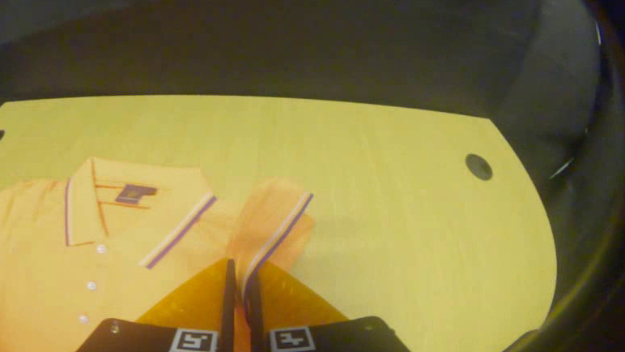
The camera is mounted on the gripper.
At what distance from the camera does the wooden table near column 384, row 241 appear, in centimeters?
Around 25.0 cm
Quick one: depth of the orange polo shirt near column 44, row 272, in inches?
Around 5.1 in
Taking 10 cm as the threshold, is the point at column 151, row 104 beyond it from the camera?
Yes
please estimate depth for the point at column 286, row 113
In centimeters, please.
Around 38.1 cm
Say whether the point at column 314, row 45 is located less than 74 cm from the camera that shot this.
Yes
